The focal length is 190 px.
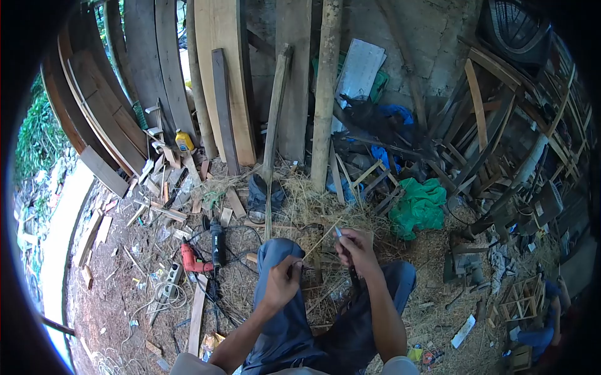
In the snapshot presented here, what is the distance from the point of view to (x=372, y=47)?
0.898m

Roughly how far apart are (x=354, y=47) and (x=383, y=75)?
287 millimetres

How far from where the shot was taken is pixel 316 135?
2.827ft

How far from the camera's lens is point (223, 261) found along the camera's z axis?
0.855 m

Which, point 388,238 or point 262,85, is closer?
point 388,238

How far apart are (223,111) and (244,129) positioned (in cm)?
18.3

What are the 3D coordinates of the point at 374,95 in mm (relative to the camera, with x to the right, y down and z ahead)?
(469, -684, 1171)

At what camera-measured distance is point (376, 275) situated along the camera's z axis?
377 mm

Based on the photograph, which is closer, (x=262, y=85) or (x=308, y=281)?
(x=308, y=281)

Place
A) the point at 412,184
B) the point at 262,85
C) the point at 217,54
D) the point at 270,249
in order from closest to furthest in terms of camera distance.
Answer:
1. the point at 270,249
2. the point at 217,54
3. the point at 412,184
4. the point at 262,85

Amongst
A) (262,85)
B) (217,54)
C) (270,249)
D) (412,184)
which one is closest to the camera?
(270,249)

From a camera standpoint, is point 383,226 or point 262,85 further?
point 262,85

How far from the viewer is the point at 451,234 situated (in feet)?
2.812

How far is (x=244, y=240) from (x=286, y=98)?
30.49 inches

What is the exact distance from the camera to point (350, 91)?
1.065m

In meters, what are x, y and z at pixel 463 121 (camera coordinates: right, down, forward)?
(1.153, -0.534, 1.008)

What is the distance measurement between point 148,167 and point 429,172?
2.017 meters

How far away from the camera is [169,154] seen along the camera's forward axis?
1075 mm

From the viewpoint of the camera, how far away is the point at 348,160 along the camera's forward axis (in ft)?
3.906

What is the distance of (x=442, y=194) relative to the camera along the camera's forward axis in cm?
82.2

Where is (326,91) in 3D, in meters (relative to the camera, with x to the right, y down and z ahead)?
(0.080, -0.429, 0.732)

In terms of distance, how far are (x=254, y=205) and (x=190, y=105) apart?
976mm

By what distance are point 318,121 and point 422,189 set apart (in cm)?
59.7
